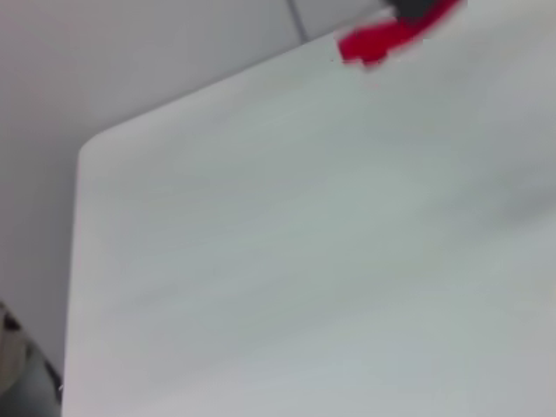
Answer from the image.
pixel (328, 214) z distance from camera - 56.8 cm.
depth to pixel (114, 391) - 51.2 cm.
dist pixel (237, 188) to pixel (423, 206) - 16.7 cm.
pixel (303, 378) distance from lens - 45.4 cm.
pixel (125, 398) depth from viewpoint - 50.3 cm.
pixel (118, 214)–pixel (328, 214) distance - 19.9 cm.
